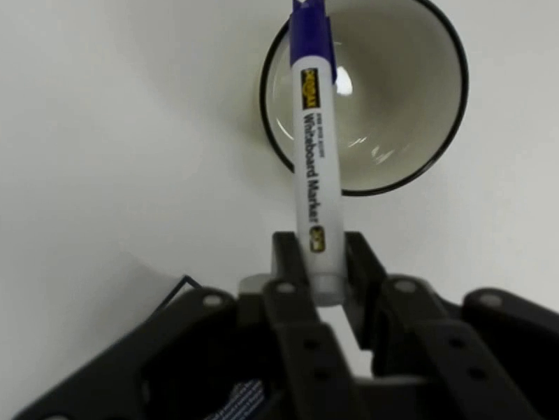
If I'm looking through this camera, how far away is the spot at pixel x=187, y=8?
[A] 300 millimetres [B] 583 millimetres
[A] 300 millimetres
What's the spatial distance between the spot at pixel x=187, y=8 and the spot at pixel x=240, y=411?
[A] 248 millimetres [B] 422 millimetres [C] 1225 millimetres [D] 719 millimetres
[A] 248 millimetres
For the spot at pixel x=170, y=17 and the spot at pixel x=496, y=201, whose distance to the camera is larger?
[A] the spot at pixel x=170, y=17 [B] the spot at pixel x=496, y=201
[B] the spot at pixel x=496, y=201
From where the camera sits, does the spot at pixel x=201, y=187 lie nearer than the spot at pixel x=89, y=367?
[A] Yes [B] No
[B] No
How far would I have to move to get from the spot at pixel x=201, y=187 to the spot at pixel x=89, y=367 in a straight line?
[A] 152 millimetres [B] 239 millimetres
[B] 239 millimetres
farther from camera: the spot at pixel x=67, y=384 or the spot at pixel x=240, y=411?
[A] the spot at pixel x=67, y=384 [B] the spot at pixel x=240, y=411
[B] the spot at pixel x=240, y=411
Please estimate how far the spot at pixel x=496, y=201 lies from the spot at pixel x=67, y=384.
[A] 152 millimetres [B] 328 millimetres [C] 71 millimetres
[B] 328 millimetres
